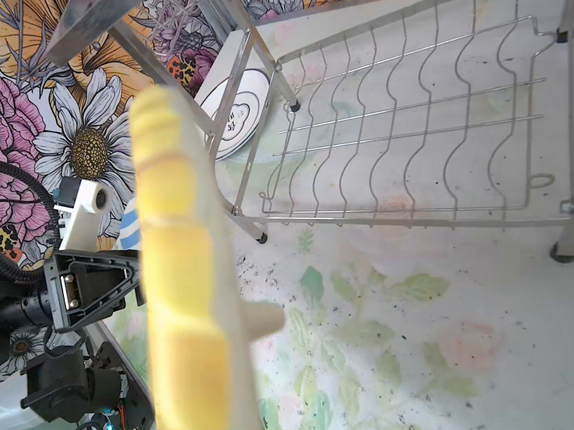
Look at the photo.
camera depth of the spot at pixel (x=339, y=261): 38.7 centimeters
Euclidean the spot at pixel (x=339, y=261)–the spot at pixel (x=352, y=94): 24.8 centimeters
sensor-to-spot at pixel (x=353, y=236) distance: 39.4 centimeters
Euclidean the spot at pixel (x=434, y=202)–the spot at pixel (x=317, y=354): 20.8 centimeters
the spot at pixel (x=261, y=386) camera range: 35.9 centimeters
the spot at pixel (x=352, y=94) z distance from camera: 49.2 centimeters
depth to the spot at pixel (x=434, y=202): 37.2 centimeters
